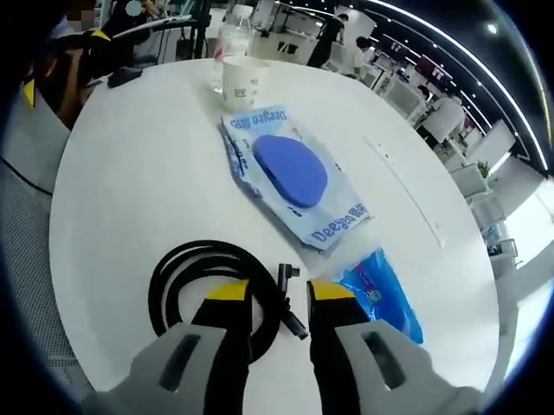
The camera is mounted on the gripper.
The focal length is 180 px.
Which is farther from the spot the photo was taken from, the spot at (342, 217) or the spot at (381, 274)? -> The spot at (342, 217).
The spot at (276, 352) and the spot at (376, 210): which one is nearer to the camera? -> The spot at (276, 352).
What's the as-the-crow-flies distance from the spot at (381, 274) to the spot at (342, 217)? -> 7.7 cm.
What's the camera depth reading for the spot at (384, 205)? -> 25.7 cm.
Which sits closer to the camera, the spot at (404, 308) or the spot at (163, 165), in this frame? -> The spot at (404, 308).
Taking depth into account, what's the distance between the spot at (163, 165) and the spot at (404, 308)? -> 30.0 cm.
